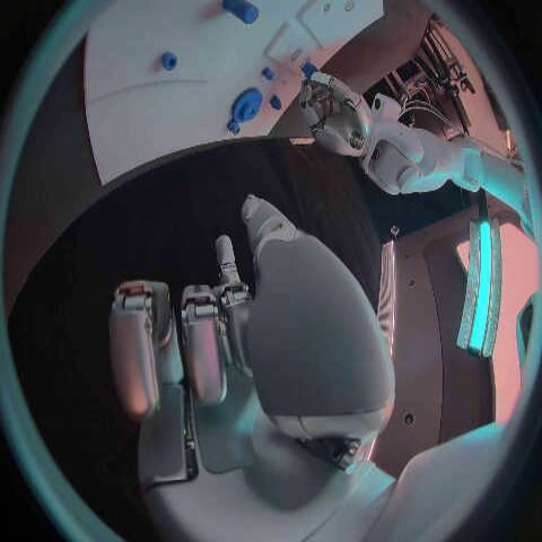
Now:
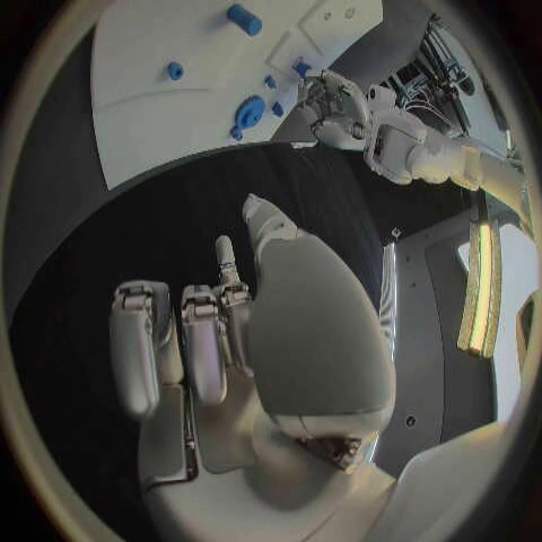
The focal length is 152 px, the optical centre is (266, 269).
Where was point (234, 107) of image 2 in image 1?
[231, 100]
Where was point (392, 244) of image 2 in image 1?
[391, 242]
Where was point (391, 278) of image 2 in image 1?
[389, 276]
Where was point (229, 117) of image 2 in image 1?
[226, 111]
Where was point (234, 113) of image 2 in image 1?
[231, 106]
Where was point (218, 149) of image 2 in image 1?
[215, 143]
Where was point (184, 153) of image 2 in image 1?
[180, 146]
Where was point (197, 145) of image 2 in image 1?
[193, 138]
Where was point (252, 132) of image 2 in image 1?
[249, 126]
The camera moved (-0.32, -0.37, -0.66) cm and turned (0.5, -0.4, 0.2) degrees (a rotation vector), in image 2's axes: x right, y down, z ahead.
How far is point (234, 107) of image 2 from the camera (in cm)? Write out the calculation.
In image 1: (231, 100)
Lens distortion: too large to triangulate
Depth by eye ≈ 19.4 cm
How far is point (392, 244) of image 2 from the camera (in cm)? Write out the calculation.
In image 1: (391, 242)
Lens distortion: too large to triangulate
Depth by eye ≈ 205.2 cm
